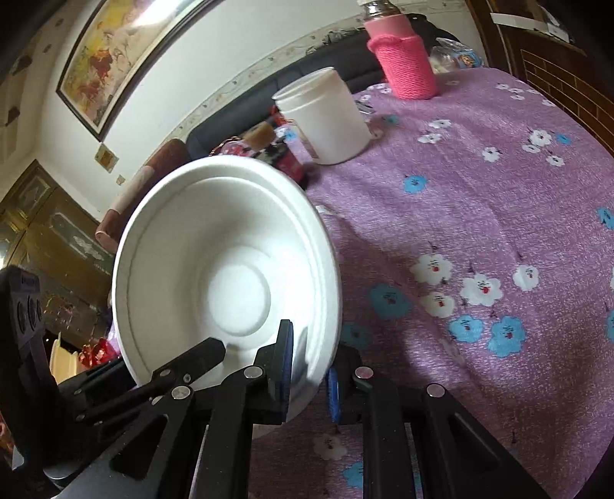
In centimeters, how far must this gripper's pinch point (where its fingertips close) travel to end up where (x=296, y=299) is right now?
1.8

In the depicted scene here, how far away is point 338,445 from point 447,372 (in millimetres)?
75

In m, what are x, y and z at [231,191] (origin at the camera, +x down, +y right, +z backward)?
(-0.041, -0.040, -0.125)

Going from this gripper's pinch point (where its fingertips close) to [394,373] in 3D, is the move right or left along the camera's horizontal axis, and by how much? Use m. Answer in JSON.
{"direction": "right", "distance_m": 0.049}

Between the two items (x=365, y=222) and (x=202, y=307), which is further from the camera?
(x=365, y=222)

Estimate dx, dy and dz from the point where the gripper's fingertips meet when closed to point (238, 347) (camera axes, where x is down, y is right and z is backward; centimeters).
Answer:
(1.9, -4.5, -1.9)

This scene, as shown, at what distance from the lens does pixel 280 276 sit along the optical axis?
141 millimetres

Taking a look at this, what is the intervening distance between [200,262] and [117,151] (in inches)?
98.34

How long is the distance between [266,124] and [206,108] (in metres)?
1.622

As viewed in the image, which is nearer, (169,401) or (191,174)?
(169,401)

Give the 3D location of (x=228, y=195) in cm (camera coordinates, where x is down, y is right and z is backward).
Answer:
(-4.0, -4.3, -12.8)

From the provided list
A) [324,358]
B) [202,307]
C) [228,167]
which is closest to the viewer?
[324,358]

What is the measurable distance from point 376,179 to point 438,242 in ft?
0.325

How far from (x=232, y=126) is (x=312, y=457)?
60.36 inches

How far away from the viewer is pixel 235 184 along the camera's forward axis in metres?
0.120

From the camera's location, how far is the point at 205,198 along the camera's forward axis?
13.1 cm

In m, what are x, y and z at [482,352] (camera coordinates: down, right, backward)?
(0.048, 0.097, -0.094)

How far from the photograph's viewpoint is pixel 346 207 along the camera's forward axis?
20.9cm

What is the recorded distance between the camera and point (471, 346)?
0.100 metres

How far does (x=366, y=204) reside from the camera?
0.196 m

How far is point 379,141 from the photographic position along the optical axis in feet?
0.812

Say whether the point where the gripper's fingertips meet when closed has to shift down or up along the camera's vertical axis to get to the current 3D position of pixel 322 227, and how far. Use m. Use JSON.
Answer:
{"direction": "up", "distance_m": 0.051}

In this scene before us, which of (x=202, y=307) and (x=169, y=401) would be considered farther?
(x=202, y=307)

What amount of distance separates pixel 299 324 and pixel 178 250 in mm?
98

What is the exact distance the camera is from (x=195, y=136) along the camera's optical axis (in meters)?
1.330

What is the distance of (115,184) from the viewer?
192.4 centimetres

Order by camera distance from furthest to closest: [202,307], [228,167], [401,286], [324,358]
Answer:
[202,307]
[401,286]
[228,167]
[324,358]
